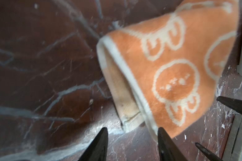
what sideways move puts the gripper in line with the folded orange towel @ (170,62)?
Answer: 3.6cm right
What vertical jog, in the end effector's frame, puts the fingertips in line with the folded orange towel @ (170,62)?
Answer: 5.3cm up
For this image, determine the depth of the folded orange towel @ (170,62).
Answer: ~9.9cm
